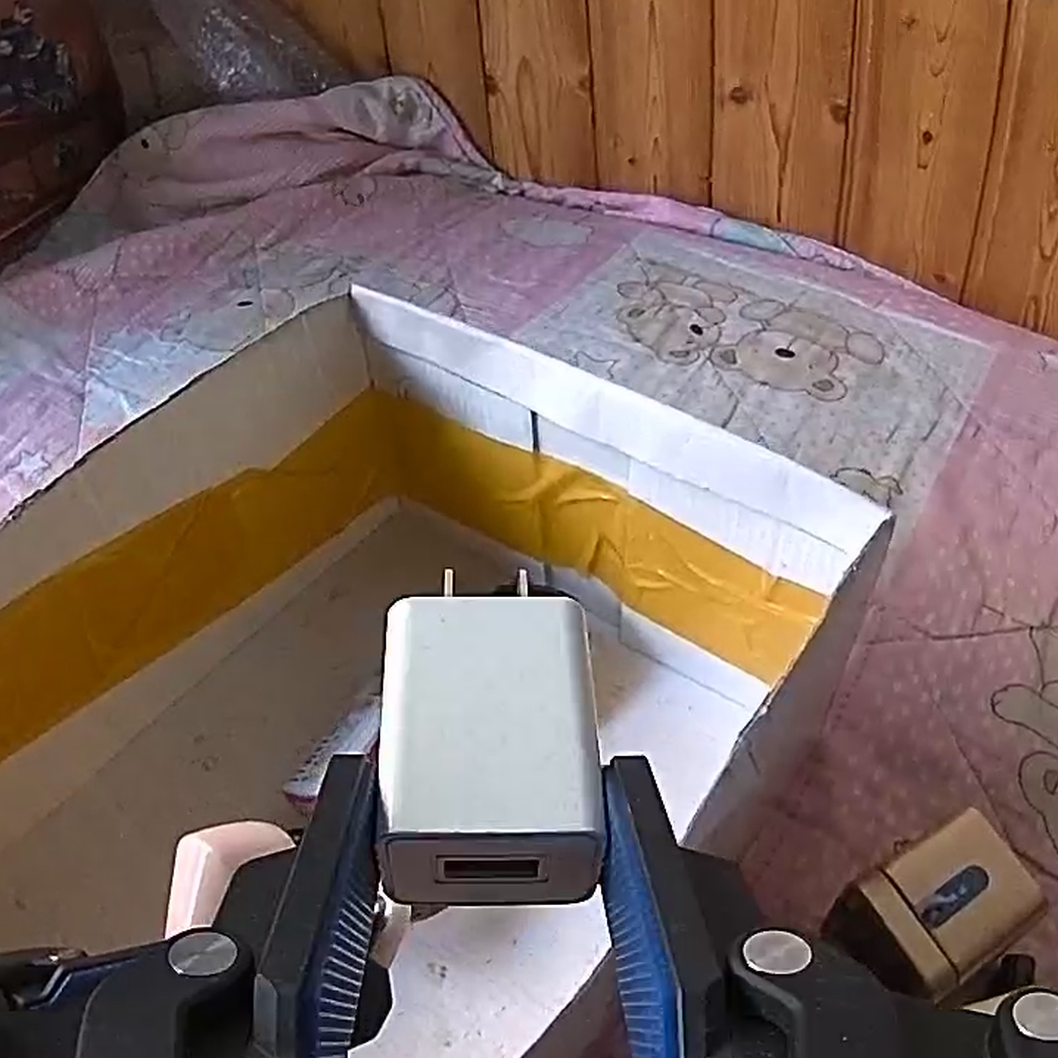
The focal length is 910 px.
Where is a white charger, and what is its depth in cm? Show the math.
Position in the image: (489, 741)
Edges: (380, 737), (597, 737)
Size in the image = 597 - 380 = 217 px
True size ~ 2.9 cm
Distance from the camera = focal length * true size / size in the image = 910 * 2.9 / 217 = 12.2 cm
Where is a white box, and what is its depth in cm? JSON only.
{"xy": [121, 675], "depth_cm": 33.3}
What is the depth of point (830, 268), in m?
0.54
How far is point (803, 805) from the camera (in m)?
0.30
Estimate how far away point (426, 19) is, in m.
0.60
